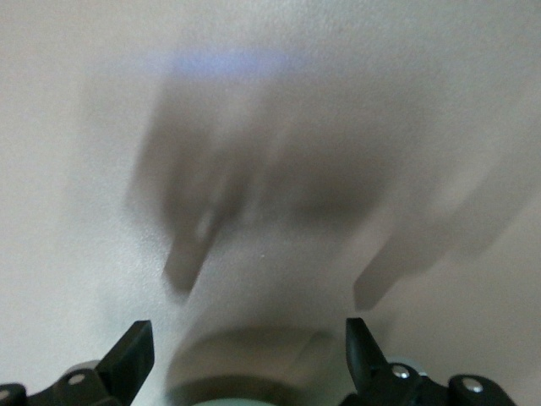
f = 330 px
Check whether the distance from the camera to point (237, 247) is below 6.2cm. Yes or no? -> No
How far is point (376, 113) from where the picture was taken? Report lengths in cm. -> 11.8cm
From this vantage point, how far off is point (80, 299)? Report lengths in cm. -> 16.0cm
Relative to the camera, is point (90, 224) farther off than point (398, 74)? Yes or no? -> Yes
